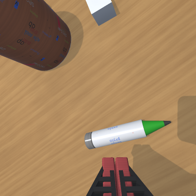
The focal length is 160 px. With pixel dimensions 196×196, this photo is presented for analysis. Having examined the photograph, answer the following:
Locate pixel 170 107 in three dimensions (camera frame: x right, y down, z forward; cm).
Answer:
(7.4, 0.9, 16.3)

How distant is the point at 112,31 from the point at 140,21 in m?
0.03

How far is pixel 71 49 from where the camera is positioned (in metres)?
0.21

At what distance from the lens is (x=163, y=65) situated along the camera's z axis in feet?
0.56

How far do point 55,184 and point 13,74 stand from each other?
0.16 m

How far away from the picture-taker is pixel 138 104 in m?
0.17

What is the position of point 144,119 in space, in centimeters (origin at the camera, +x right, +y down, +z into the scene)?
(4.9, 2.3, 17.0)

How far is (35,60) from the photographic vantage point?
0.18 metres

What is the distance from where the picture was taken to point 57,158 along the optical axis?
198 mm

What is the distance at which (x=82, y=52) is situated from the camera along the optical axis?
20.3cm

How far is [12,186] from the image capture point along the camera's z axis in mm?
215

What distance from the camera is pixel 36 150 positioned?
20.9 cm

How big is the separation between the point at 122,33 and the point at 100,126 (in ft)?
0.37

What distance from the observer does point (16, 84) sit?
0.23m

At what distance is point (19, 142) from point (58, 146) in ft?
0.20

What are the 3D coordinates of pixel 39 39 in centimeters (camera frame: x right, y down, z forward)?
(-5.7, -5.7, 15.8)

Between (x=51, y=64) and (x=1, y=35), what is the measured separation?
72 millimetres
